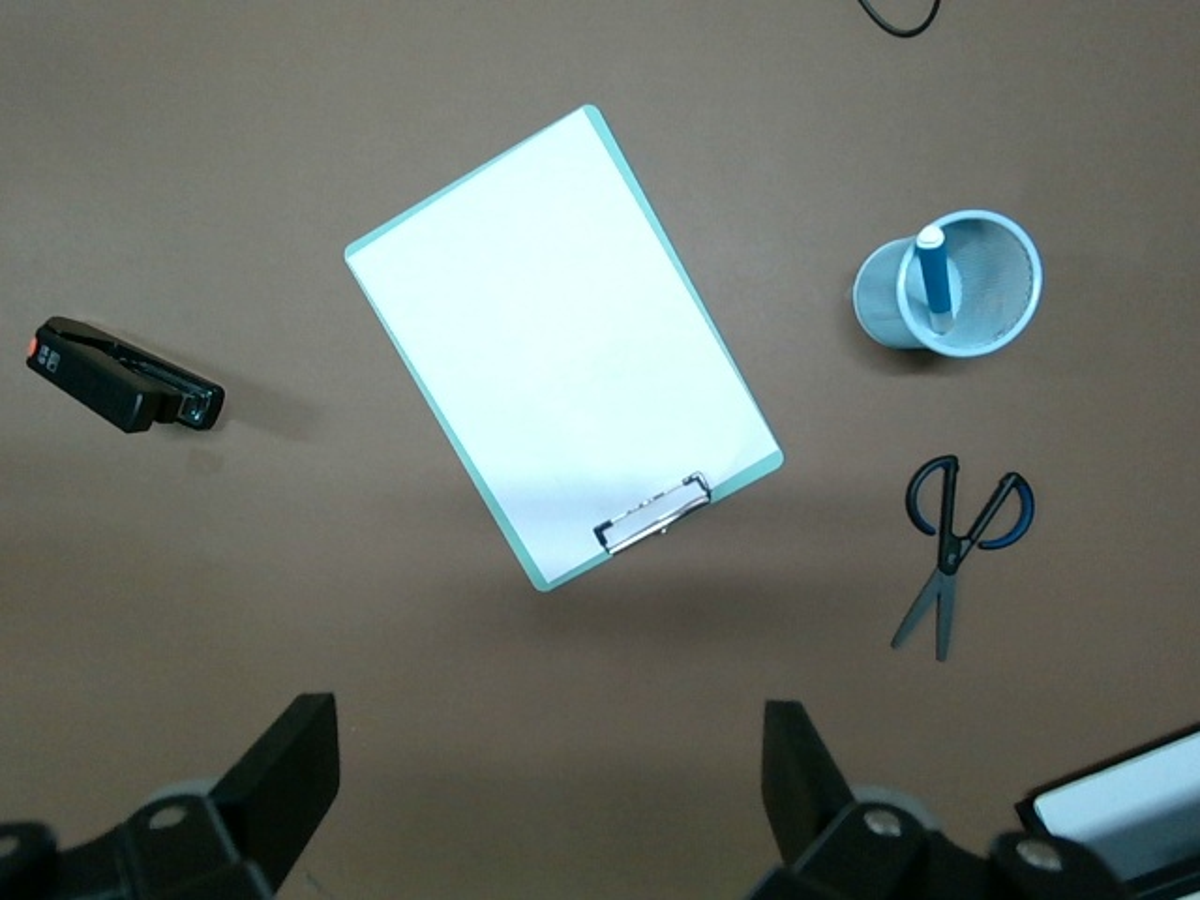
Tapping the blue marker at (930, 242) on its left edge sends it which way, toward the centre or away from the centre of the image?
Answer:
away from the centre
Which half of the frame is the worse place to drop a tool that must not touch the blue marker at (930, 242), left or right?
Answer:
right
